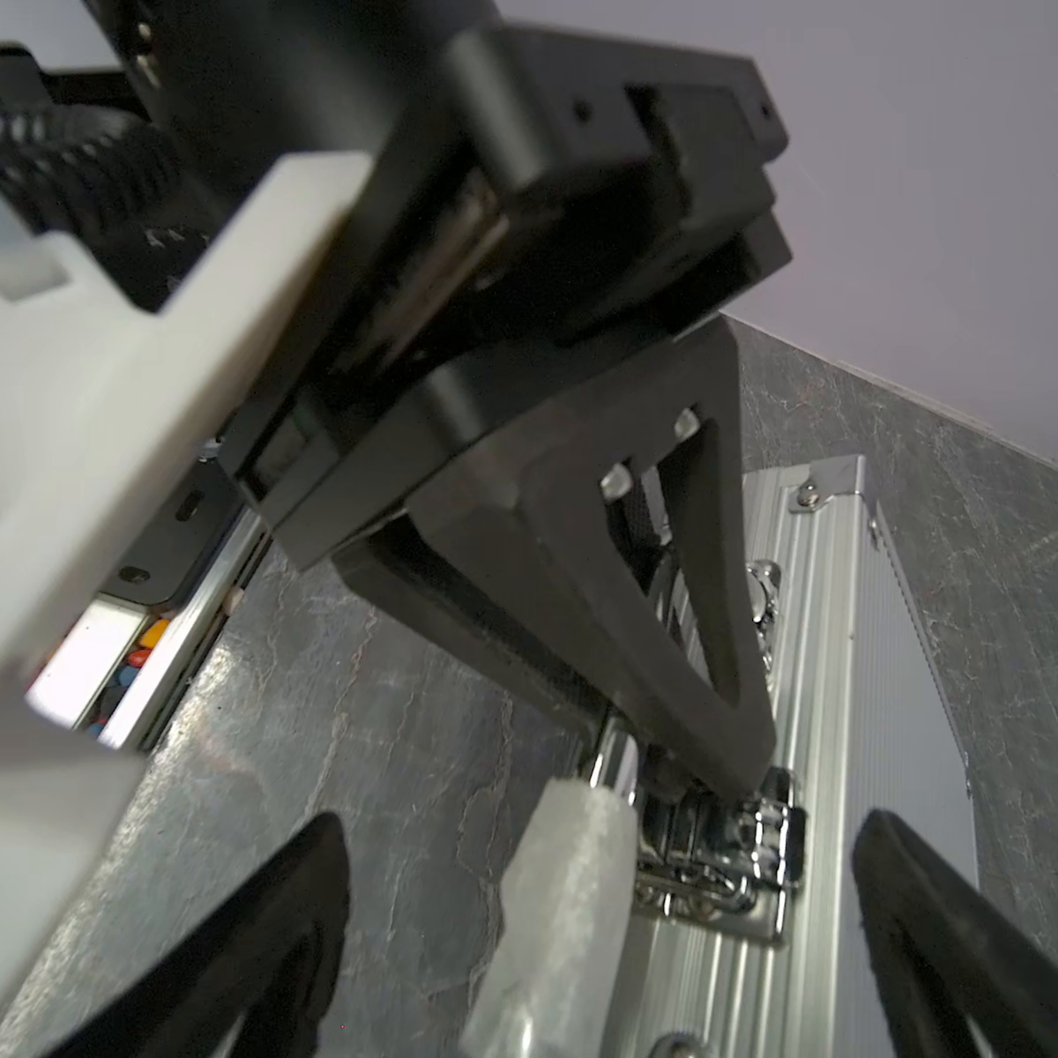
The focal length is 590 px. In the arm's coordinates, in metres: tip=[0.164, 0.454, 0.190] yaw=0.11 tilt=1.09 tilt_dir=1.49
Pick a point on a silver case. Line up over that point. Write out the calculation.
Silver case: at (742, 997)
Spot straight below the gripper: (598, 853)
Error right in the picture ≈ 0.030 m
Error up in the picture ≈ -0.017 m
Picture right, in the arm's axes = (cos(yaw), sin(yaw)) = (cos(0.11), sin(0.11)) = (0.994, 0.110)
Picture up, in the arm's axes = (-sin(yaw), cos(yaw)) = (-0.110, 0.994)
Move = error right · picture right + error up · picture up = 0.030 · (0.994, 0.110) + (-0.017) · (-0.110, 0.994) = (0.032, -0.014) m
New position = tip + move = (0.164, 0.454) + (0.032, -0.014) = (0.196, 0.440) m
Length of the move = √(0.032² + (-0.014)²) = 0.035 m
Lined up before the move (within 0.02 m)? 0.035 ≥ 0.02, so no
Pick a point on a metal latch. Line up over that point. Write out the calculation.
Metal latch: at (718, 875)
Spot straight below the gripper: (598, 853)
Error right in the picture ≈ 0.026 m
Error up in the picture ≈ -0.001 m
Picture right, in the arm's axes = (cos(yaw), sin(yaw)) = (cos(0.11), sin(0.11)) = (0.994, 0.110)
Picture up, in the arm's axes = (-sin(yaw), cos(yaw)) = (-0.110, 0.994)
Move = error right · picture right + error up · picture up = 0.026 · (0.994, 0.110) + (-0.001) · (-0.110, 0.994) = (0.026, 0.002) m
New position = tip + move = (0.164, 0.454) + (0.026, 0.002) = (0.190, 0.456) m
Length of the move = √(0.026² + 0.002²) = 0.026 m
Lined up before the move (within 0.02 m)? 0.026 ≥ 0.02, so no
